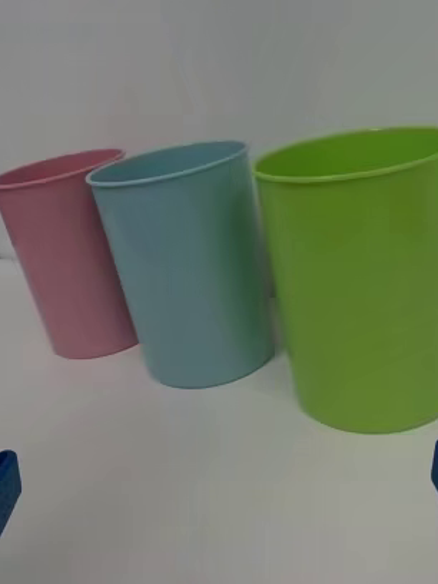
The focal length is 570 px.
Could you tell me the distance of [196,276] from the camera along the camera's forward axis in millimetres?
517

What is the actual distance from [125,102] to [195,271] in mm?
306

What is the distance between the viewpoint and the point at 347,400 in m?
0.453

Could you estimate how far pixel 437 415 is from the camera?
0.462 metres

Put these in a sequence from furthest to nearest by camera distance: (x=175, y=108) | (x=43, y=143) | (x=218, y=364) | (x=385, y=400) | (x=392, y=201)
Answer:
1. (x=43, y=143)
2. (x=175, y=108)
3. (x=218, y=364)
4. (x=385, y=400)
5. (x=392, y=201)

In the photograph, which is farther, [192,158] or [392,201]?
[192,158]

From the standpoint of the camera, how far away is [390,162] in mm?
485

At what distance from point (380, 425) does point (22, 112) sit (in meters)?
0.686

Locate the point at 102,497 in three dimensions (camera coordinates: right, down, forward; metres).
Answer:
(-0.096, 0.169, 0.459)

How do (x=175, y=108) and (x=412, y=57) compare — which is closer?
(x=412, y=57)

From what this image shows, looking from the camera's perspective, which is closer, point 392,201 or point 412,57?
point 392,201

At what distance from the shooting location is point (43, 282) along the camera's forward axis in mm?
644

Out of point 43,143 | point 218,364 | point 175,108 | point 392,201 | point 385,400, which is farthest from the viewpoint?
point 43,143

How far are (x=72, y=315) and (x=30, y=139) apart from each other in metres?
0.347

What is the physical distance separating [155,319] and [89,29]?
1.272 ft

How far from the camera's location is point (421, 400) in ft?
1.468

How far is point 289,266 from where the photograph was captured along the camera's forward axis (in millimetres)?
423

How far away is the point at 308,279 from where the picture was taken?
414 millimetres

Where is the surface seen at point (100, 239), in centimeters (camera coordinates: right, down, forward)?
(-12.8, -5.7, 61.4)

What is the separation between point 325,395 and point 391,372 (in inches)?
2.40

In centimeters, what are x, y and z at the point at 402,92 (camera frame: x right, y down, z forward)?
(16.5, -17.9, 50.4)

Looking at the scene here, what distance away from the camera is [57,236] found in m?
0.605

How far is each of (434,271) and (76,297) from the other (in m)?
0.397
